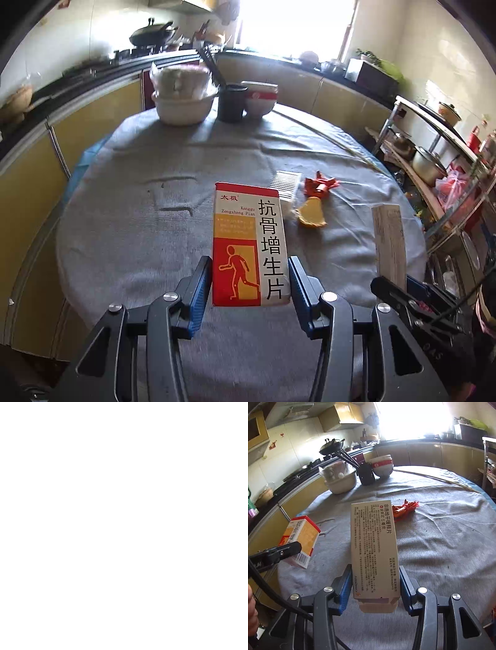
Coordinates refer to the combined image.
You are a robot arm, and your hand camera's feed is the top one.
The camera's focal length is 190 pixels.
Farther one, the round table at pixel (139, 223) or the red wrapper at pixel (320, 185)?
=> The red wrapper lies farther out.
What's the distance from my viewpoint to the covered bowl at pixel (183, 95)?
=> Its depth is about 38 centimeters.
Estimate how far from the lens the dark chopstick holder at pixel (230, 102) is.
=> About 45 centimeters from the camera.
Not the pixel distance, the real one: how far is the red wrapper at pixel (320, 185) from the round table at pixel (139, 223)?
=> The distance is about 31 centimeters.
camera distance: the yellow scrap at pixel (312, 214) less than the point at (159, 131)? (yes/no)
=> yes
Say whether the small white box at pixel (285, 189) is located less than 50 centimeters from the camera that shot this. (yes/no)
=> yes
